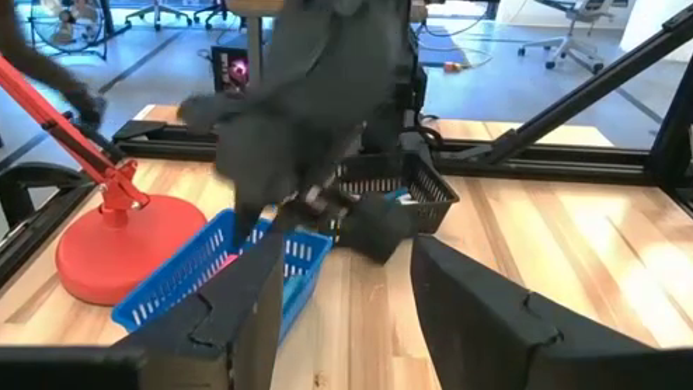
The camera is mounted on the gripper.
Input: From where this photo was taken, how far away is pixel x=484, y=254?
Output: 48 centimetres
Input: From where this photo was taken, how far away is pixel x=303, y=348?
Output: 37 centimetres
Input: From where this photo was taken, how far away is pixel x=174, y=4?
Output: 395 centimetres
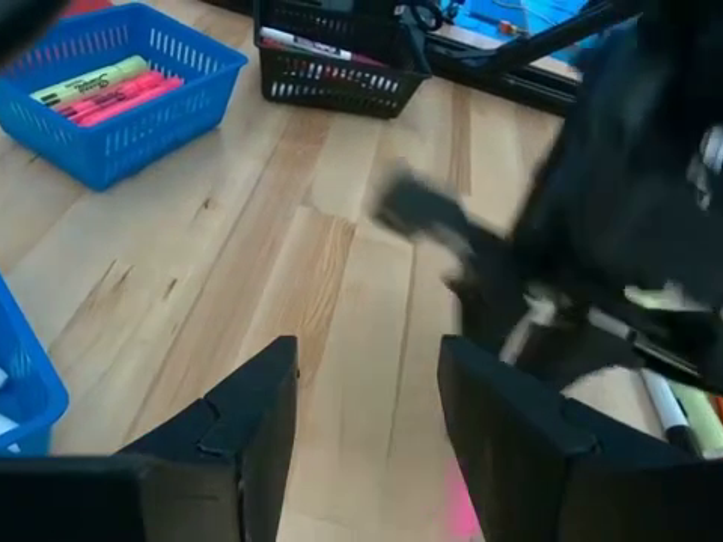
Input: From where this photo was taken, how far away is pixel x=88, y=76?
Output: 35 centimetres
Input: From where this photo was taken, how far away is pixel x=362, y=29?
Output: 49 centimetres
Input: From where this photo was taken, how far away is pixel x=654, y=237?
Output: 17 centimetres
